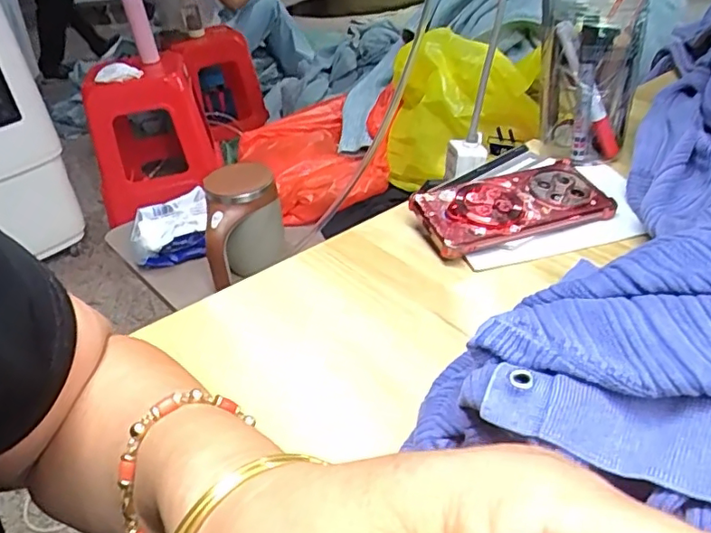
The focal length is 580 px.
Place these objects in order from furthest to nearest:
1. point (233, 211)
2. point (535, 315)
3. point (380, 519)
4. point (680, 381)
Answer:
point (233, 211) → point (535, 315) → point (680, 381) → point (380, 519)

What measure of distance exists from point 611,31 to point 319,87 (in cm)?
167.8

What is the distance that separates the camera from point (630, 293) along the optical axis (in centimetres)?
25.2

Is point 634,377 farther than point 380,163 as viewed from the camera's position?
No

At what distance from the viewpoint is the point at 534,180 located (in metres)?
0.524

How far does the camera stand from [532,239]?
485 mm

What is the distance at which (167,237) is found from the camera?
776mm

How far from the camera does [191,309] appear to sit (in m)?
0.467

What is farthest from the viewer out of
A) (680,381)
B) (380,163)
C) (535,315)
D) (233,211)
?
(380,163)

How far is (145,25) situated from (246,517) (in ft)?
6.025

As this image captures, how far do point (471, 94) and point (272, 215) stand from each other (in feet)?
0.982

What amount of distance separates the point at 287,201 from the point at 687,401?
2.305ft

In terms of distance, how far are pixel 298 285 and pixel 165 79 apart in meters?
1.452

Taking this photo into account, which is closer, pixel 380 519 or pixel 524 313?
pixel 380 519

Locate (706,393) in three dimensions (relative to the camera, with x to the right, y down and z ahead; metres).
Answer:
(0.127, 0.046, 0.209)

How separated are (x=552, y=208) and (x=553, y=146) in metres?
0.157

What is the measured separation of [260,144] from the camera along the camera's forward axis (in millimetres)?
980

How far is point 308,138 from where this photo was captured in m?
0.950

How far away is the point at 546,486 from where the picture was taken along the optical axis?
10.9 cm

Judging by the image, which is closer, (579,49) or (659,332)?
(659,332)

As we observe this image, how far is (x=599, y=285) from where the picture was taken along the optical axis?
0.261 metres

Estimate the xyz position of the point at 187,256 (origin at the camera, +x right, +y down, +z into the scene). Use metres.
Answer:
(-0.237, -0.015, 0.819)

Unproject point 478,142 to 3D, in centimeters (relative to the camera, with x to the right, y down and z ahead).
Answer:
(13.9, -14.0, 65.2)
